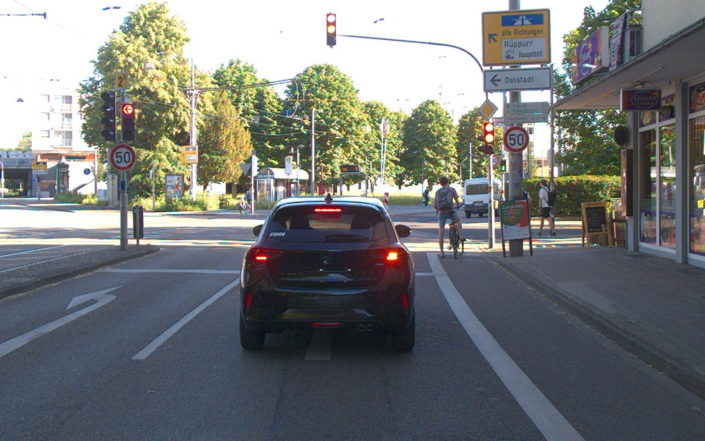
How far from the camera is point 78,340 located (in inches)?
303

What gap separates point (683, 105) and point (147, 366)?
35.8 ft

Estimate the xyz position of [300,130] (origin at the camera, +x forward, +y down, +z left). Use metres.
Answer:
(73.32, -8.26, 5.06)

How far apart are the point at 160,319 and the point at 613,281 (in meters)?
6.71

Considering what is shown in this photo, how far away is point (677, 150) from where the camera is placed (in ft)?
45.6

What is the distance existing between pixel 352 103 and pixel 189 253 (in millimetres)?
59363

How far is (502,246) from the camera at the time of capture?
20.5 meters

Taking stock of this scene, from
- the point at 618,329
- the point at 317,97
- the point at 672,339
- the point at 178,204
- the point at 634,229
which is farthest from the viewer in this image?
the point at 317,97

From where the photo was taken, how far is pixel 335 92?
74354mm

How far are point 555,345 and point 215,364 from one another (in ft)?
11.1

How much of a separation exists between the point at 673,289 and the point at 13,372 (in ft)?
26.9

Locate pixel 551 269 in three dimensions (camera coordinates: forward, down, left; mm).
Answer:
(13712, 832, -3574)

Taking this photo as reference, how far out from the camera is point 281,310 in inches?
275

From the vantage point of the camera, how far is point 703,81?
13.0m

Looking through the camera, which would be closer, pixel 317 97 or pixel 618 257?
pixel 618 257

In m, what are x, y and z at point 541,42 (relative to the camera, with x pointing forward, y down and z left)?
(17.29, -3.87, -4.31)

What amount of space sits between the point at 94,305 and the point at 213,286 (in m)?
2.49

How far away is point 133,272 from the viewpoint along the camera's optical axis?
46.0ft

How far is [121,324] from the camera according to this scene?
869 centimetres

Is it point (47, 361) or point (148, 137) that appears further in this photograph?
point (148, 137)

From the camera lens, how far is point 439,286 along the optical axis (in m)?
12.3

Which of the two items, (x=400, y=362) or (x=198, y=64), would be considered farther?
(x=198, y=64)

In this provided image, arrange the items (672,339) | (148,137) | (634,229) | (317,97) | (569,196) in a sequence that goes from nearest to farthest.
1. (672,339)
2. (634,229)
3. (569,196)
4. (148,137)
5. (317,97)
